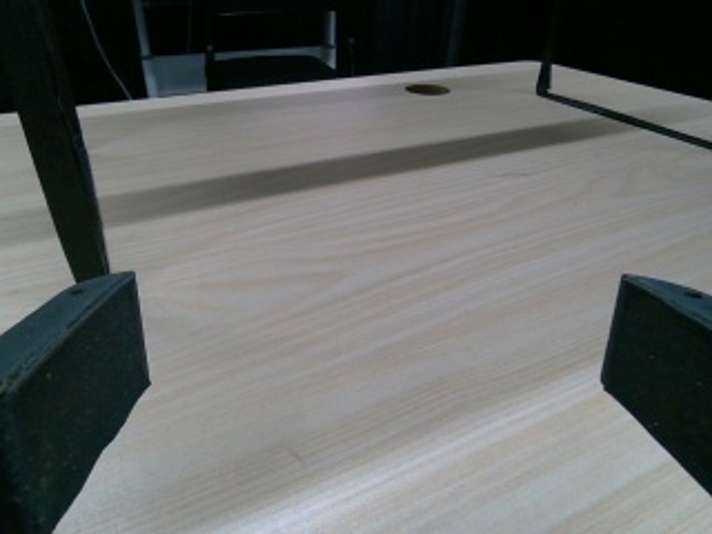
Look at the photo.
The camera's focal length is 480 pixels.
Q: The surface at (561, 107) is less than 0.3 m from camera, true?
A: No.
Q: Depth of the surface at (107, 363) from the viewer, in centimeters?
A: 8.1 cm.
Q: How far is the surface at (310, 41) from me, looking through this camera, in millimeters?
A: 1969 mm.
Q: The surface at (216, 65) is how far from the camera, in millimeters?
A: 1524 mm.
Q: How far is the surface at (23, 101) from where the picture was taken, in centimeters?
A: 15.2 cm.
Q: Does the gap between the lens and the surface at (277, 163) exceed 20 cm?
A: Yes.
